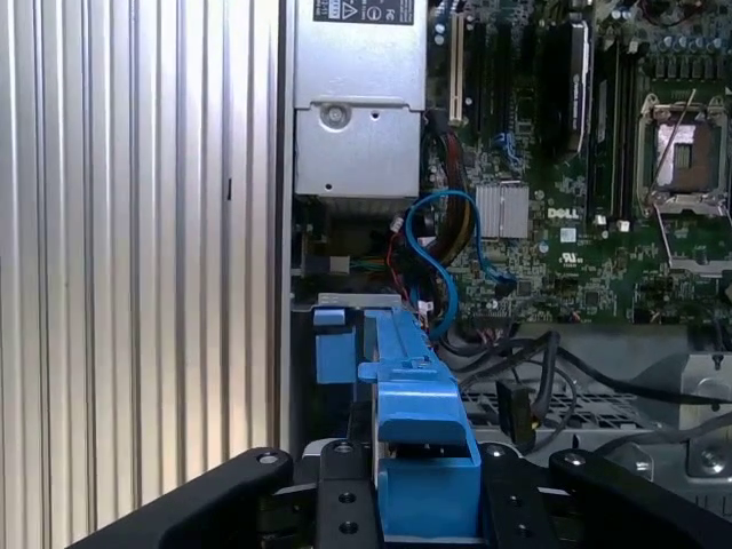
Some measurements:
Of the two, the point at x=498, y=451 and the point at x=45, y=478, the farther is the point at x=45, y=478.
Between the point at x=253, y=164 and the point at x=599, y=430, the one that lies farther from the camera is the point at x=253, y=164.
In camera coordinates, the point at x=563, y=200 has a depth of 37.4 cm.
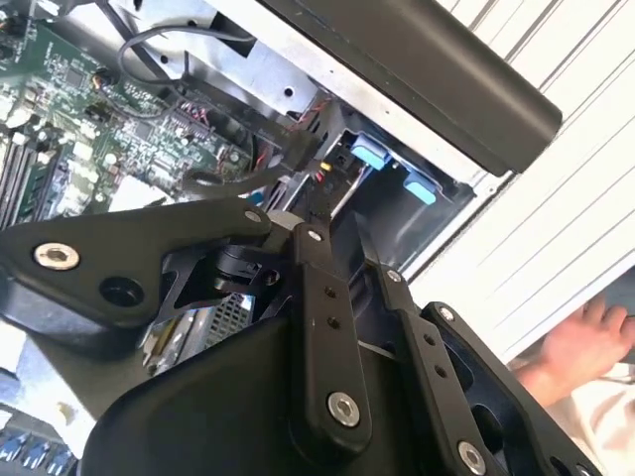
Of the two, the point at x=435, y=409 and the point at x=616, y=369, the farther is the point at x=616, y=369.
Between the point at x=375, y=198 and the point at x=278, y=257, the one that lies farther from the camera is the point at x=375, y=198.
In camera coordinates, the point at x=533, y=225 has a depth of 38.2 cm.
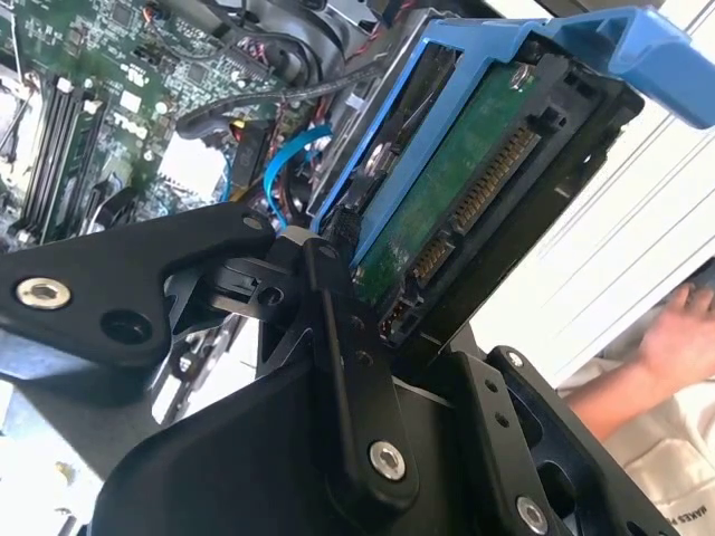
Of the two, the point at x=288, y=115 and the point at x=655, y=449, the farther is the point at x=655, y=449.
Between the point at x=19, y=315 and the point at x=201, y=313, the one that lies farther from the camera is the point at x=201, y=313.
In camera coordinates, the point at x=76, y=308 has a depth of 6.5 cm.
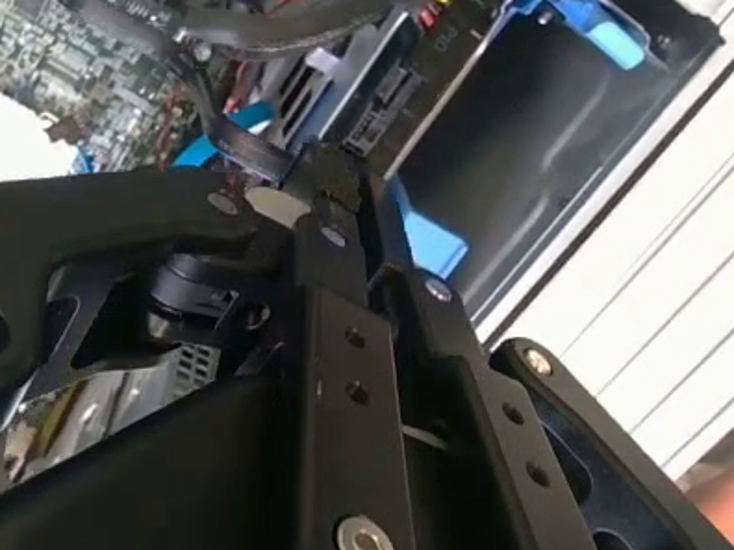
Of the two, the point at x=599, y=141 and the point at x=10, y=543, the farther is the point at x=599, y=141.
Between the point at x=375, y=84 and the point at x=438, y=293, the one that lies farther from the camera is the point at x=375, y=84.
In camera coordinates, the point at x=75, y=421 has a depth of 34.9 cm.
